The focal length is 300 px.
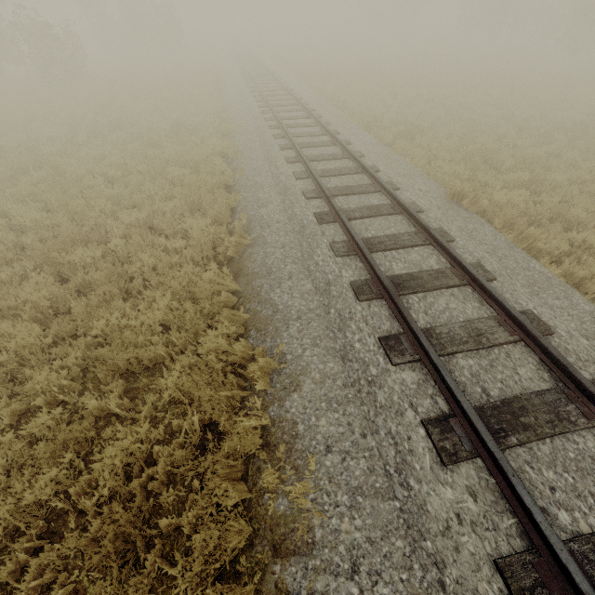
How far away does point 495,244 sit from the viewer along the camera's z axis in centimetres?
622

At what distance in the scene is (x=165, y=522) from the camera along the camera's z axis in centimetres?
311

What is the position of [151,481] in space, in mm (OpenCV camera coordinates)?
(-1765, 2213, 3586)

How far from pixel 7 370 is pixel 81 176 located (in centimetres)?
724

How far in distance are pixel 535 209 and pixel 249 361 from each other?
25.9 feet

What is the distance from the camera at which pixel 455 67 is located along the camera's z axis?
25.6 meters

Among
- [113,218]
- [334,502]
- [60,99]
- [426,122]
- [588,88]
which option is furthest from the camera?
[588,88]

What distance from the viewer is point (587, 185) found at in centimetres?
859

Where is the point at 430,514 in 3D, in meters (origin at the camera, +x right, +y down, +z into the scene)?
(1.26, 2.05, 2.81)

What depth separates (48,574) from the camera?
9.48 ft

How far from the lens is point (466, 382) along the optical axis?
3.76m

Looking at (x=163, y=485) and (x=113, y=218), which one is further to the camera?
(x=113, y=218)

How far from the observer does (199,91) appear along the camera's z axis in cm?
1767

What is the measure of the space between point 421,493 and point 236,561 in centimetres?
200

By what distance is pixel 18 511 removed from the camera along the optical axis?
312cm

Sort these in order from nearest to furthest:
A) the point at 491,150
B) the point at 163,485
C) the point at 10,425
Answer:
the point at 163,485
the point at 10,425
the point at 491,150

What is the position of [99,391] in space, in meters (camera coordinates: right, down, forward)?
(-2.94, 1.40, 4.43)

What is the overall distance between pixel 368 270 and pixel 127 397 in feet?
14.2

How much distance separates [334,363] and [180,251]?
14.8ft

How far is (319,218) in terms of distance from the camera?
6609mm

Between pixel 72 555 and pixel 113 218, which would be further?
pixel 113 218

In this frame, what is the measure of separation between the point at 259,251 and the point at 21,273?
4.85 meters

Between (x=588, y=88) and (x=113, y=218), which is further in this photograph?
(x=588, y=88)
